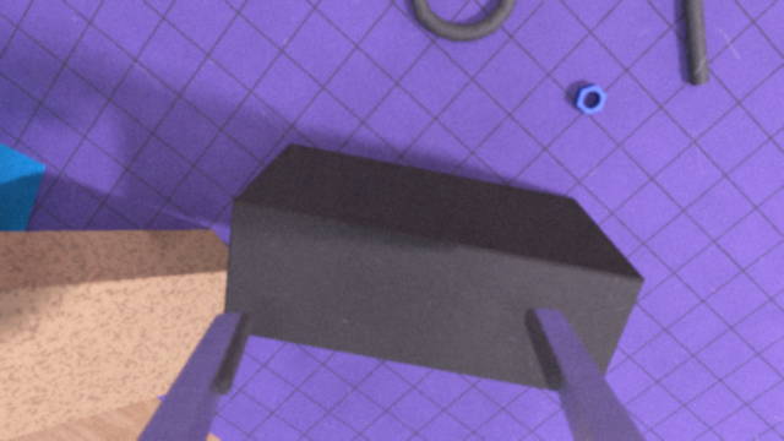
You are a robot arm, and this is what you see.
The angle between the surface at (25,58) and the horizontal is 0 degrees.
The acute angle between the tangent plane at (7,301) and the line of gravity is 38 degrees.
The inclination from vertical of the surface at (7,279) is 0 degrees.
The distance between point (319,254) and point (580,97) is 11.6 cm.
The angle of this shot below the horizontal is 68 degrees.
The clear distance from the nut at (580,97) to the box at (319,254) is 3.4 cm.
